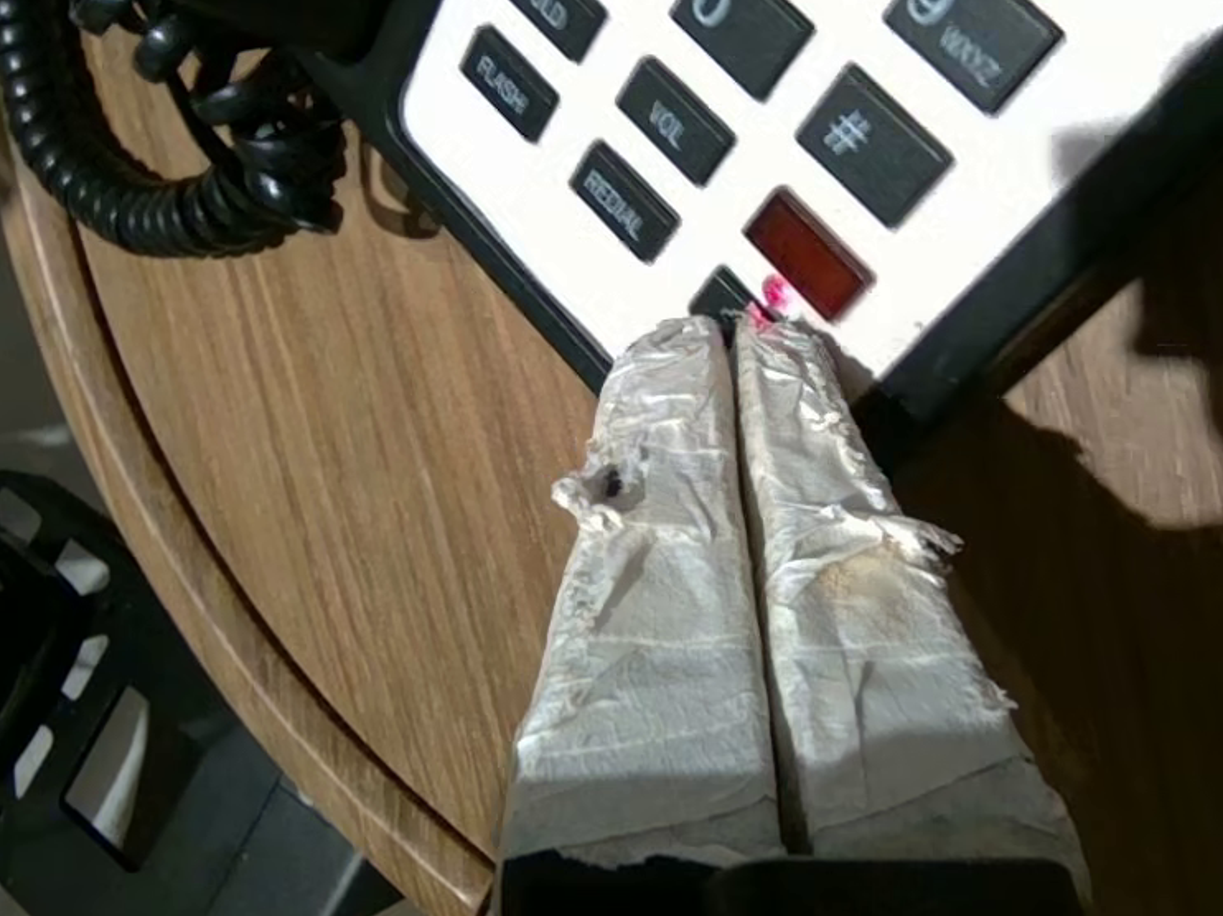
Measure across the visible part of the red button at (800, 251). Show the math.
Physical size ≈ 1.4 cm
Edge pixels: (760, 211), (853, 304)
Apparent size = √((853 − 760)² + (304 − 211)²) = 132 px
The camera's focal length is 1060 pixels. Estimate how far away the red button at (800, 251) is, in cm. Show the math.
Distance from the camera = focal length × physical size ÷ apparent size = 1060 × 1.4 ÷ 132 = 11.2 cm
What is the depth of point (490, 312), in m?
0.18
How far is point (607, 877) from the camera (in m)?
0.07
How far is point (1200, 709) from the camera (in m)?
0.14
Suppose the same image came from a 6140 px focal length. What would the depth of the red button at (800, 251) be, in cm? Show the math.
Distance from the camera = focal length × physical size ÷ apparent size = 6140 × 1.4 ÷ 132 = 65.1 cm
